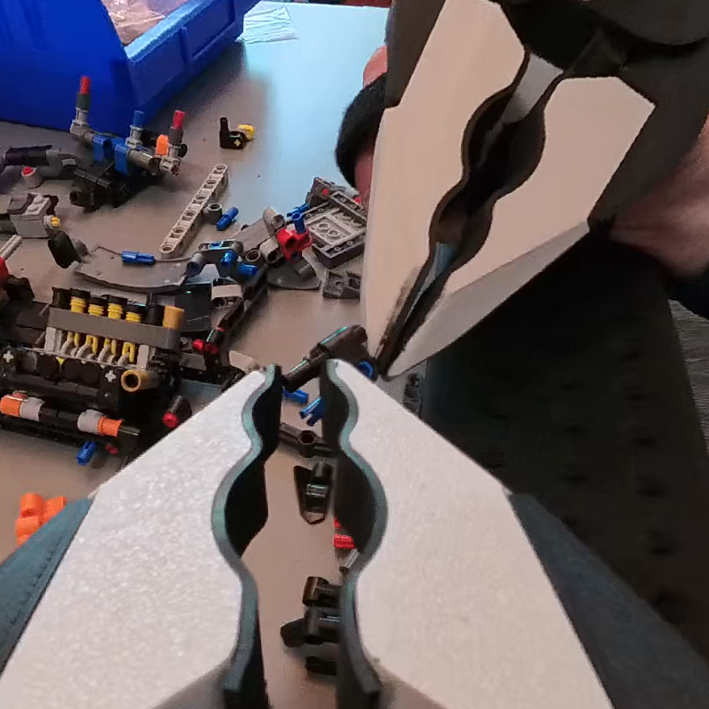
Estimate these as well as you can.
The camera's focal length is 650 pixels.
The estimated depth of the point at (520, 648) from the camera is 7.0 centimetres.
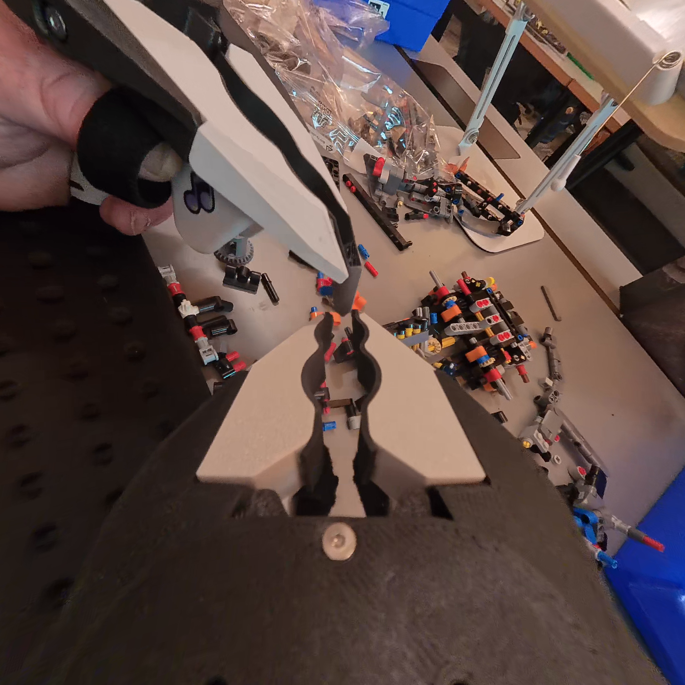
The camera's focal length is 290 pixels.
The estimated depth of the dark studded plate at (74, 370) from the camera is 13.6 centimetres.
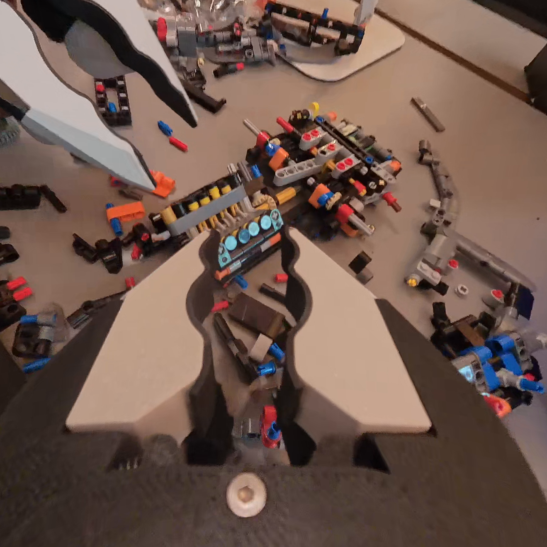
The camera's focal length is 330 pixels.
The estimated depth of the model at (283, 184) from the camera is 22.7 centimetres.
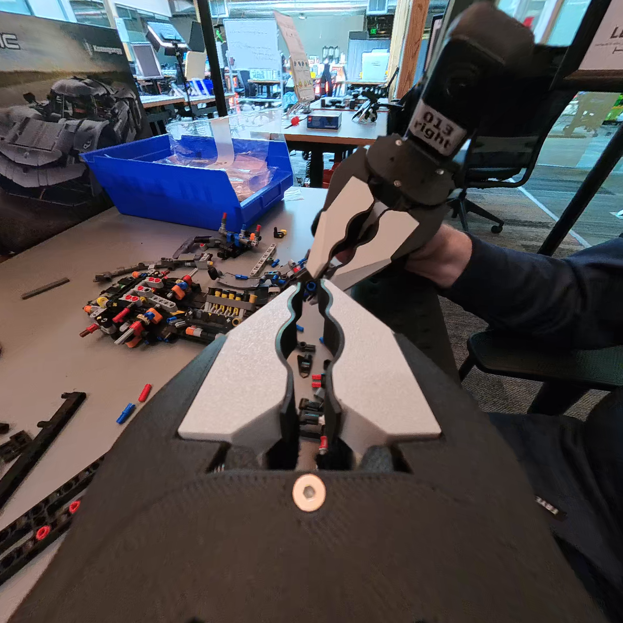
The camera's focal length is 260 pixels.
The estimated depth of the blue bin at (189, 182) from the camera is 39.4 centimetres.
